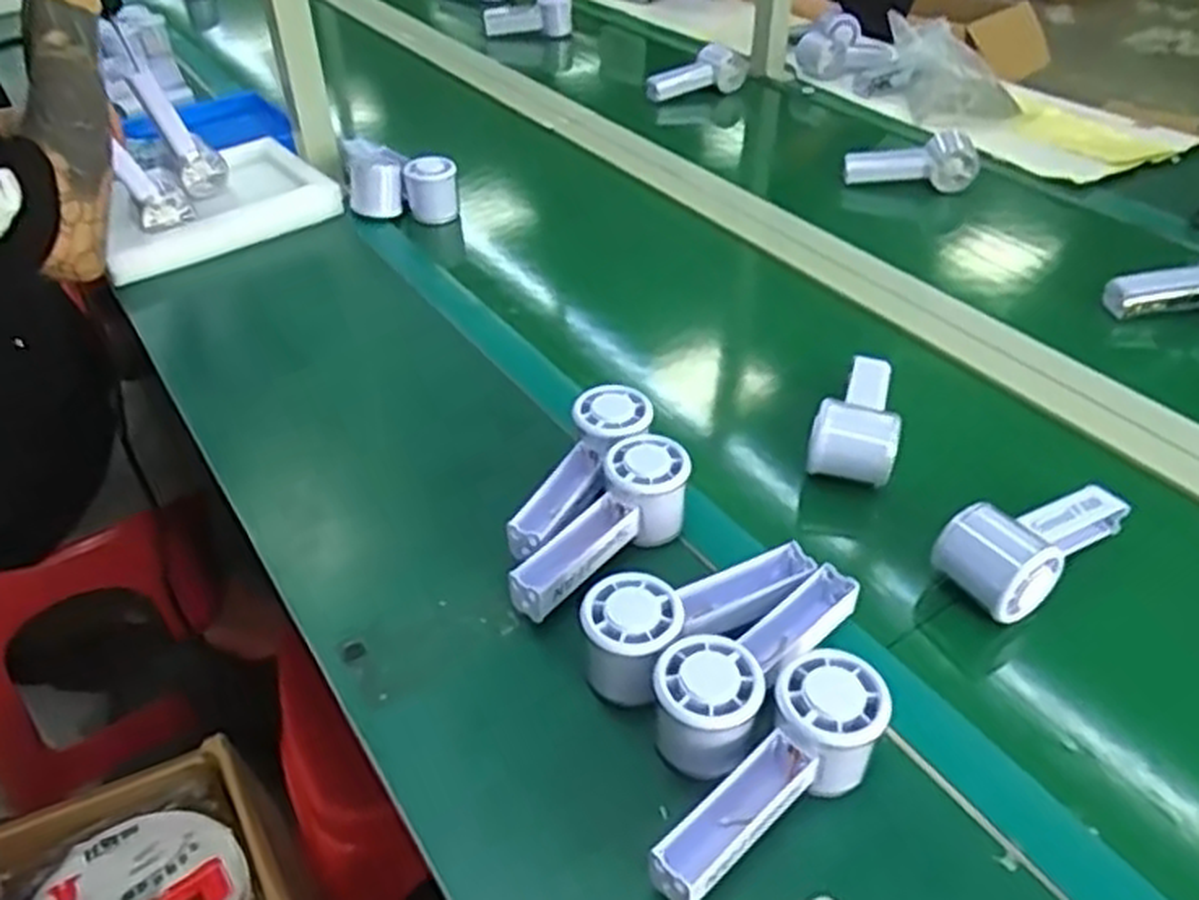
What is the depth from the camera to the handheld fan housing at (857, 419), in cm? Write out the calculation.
Edges: (870, 357), (846, 480)
True size parallel to the image plane ≈ 9.9 cm
Size in the image = √((870 - 846)² + (480 - 357)²) = 125 px
Focal length ≈ 910 px
Distance from the camera = focal length · true size / size in the image = 910 · 9.9 / 125 = 72.1 cm
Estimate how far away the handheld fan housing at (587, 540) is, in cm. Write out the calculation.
Edges: (680, 445), (534, 623)
True size parallel to the image plane ≈ 15.3 cm
Size in the image = √((680 - 534)² + (623 - 445)²) = 230 px
Distance from the camera = focal length · true size / size in the image = 910 · 15.3 / 230 = 60.5 cm
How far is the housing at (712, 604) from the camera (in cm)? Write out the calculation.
Edges: (596, 694), (794, 541)
True size parallel to the image plane ≈ 15.1 cm
Size in the image = √((794 - 596)² + (694 - 541)²) = 250 px
Distance from the camera = focal length · true size / size in the image = 910 · 15.1 / 250 = 55.0 cm
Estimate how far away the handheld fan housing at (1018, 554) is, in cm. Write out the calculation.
Edges: (976, 603), (1100, 487)
True size parallel to the image plane ≈ 11.3 cm
Size in the image = √((1100 - 976)² + (603 - 487)²) = 170 px
Distance from the camera = focal length · true size / size in the image = 910 · 11.3 / 170 = 60.5 cm
